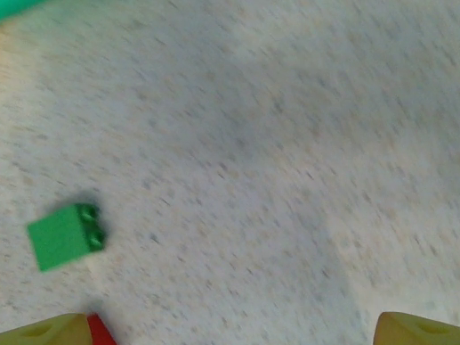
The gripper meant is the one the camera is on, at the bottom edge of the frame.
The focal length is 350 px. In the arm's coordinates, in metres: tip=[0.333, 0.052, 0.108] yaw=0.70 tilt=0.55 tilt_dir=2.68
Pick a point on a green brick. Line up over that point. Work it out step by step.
Green brick: pixel (69, 234)
Going straight down, the gripper lands at: (273, 272)
Gap right in the picture ≈ -0.117 m
Gap up in the picture ≈ 0.021 m
Picture right, in the arm's axes = (cos(yaw), sin(yaw)) = (cos(0.70), sin(0.70)) = (0.765, 0.644)
Picture up, in the arm's axes = (-sin(yaw), cos(yaw)) = (-0.644, 0.765)
Move = gap right · picture right + gap up · picture up = -0.117 · (0.765, 0.644) + 0.021 · (-0.644, 0.765) = (-0.103, -0.059) m
Goal = tip + move = (0.333, 0.052) + (-0.103, -0.059) = (0.230, -0.007) m
Length of the move = √((-0.103)² + (-0.059)²) = 0.119 m
Lined up before the move (within 0.02 m)? 0.119 ≥ 0.02, so no
